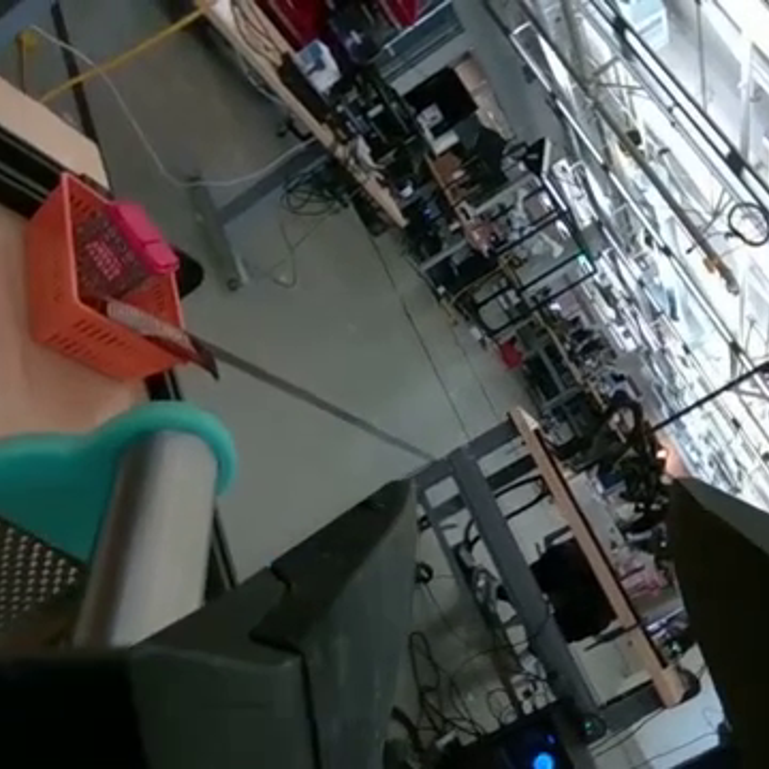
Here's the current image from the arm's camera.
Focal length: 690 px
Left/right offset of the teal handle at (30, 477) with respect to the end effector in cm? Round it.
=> 12 left
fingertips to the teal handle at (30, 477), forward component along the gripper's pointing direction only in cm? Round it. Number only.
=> 6
